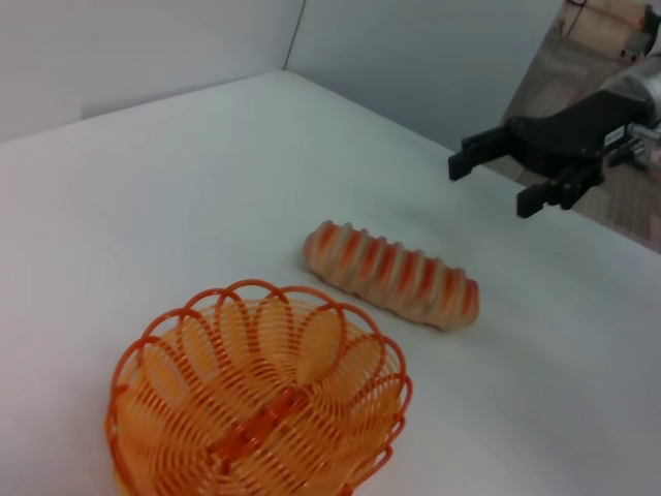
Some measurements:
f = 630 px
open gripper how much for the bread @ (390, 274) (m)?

Approx. 0.051 m

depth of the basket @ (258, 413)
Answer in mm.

Approx. 336 mm

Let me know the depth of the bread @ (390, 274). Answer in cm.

Approx. 46.0 cm

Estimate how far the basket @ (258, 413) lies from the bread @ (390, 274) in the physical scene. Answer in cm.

Approx. 16.5 cm

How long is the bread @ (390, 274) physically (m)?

Approx. 0.142 m

